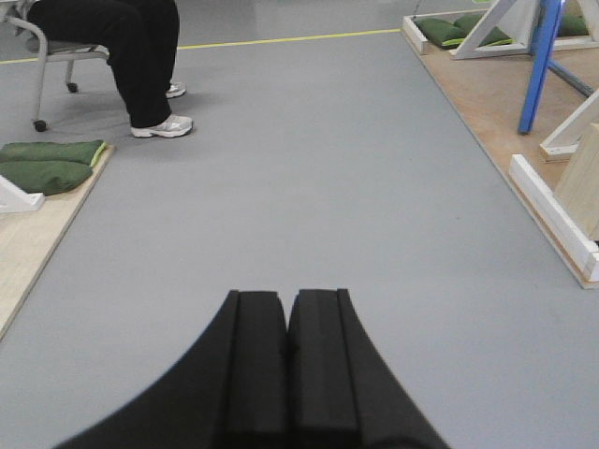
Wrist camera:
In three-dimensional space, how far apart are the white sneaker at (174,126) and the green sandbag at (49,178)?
59.4 cm
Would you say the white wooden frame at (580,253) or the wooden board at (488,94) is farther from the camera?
The wooden board
